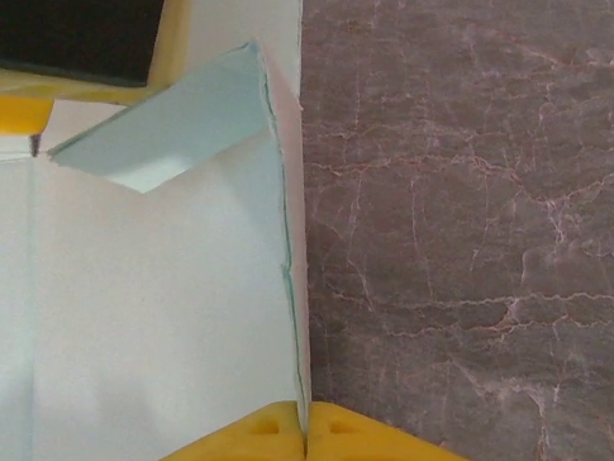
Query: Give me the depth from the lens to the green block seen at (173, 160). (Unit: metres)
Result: not in this picture
